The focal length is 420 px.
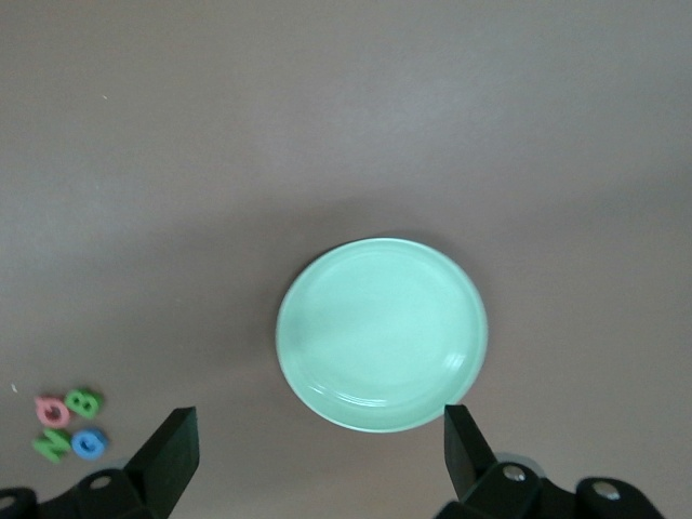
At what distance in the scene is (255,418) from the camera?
1.451 ft

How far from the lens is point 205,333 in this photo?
0.420 m

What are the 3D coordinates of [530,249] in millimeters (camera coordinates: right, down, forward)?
(177, -12, 406)

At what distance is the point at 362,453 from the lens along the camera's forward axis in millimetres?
453

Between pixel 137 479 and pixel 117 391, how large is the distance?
0.378 metres

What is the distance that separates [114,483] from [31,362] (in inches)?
16.57

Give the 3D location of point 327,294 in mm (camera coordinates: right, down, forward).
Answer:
(-21, 33, 409)

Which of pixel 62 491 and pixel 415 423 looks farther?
pixel 62 491

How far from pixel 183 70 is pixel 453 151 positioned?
0.252 metres

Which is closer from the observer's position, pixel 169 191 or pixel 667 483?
pixel 169 191

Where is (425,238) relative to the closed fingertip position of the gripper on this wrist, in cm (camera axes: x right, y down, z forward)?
(8.5, -8.2, 23.8)

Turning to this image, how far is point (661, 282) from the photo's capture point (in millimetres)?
415

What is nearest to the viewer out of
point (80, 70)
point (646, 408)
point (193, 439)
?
point (193, 439)

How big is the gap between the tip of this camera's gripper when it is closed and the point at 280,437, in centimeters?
31.8

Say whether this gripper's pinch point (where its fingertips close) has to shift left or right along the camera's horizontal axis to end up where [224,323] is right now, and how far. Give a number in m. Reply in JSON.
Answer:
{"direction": "left", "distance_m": 0.113}

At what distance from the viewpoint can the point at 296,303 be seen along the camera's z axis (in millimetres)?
401

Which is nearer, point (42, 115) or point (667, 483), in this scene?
point (42, 115)

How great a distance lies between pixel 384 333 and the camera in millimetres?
420

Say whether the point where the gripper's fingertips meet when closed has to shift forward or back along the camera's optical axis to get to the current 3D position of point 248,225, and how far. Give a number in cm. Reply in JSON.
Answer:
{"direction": "forward", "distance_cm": 23.4}

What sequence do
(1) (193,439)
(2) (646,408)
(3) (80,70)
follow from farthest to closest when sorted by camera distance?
(2) (646,408), (3) (80,70), (1) (193,439)

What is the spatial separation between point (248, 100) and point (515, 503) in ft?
1.199

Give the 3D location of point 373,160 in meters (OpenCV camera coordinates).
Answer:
(0.023, -0.093, 0.385)

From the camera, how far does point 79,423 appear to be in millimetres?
441

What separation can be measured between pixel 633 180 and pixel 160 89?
0.443m

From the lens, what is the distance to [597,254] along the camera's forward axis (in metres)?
0.408

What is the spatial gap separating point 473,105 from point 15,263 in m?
0.459

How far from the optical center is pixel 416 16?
0.359 metres
